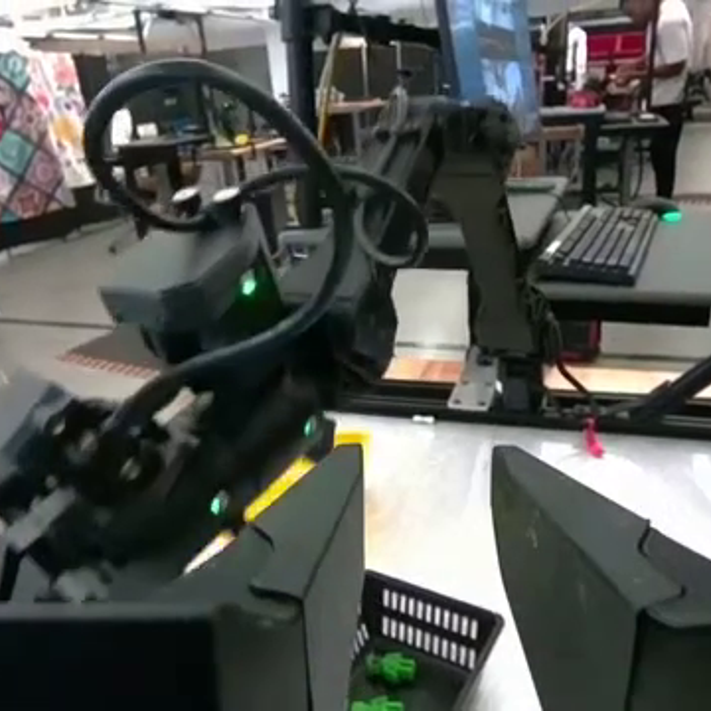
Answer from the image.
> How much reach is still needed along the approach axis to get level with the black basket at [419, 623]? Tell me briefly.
About 272 mm.
